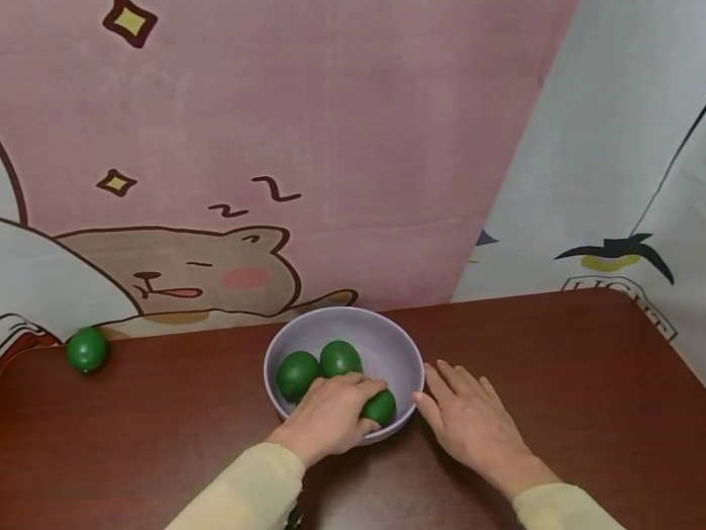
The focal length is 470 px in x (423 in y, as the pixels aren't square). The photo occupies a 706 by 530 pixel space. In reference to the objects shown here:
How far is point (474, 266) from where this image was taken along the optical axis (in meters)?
0.722

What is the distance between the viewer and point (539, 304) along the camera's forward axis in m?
0.813

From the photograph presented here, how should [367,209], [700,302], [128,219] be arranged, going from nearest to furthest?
1. [128,219]
2. [367,209]
3. [700,302]

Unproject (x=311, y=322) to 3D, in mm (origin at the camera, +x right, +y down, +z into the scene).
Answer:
(-59, 90, 673)

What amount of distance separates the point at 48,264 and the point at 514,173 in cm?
58.4

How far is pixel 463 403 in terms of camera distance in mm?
561

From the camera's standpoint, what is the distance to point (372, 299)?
2.492 feet

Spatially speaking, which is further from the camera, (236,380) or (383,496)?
(236,380)

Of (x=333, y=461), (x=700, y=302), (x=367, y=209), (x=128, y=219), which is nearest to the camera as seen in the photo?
(x=128, y=219)

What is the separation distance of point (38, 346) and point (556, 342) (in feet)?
2.685

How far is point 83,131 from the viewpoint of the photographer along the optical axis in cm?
40.2

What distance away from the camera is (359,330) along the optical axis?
68.5 cm

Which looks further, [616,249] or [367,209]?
[616,249]

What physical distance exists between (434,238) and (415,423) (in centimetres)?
26.9

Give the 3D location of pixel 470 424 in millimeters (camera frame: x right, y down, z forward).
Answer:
(122, 187, 540)

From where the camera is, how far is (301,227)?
1.886 ft

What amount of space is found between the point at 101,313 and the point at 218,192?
34.4 cm

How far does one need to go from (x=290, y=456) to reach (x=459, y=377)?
263mm

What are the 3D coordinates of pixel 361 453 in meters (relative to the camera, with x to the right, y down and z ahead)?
(0.009, 0.271, 0.635)

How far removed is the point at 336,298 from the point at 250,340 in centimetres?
16.3

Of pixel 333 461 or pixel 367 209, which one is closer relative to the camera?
pixel 367 209

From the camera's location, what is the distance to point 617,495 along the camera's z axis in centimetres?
60.4

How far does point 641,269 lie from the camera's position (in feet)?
2.530
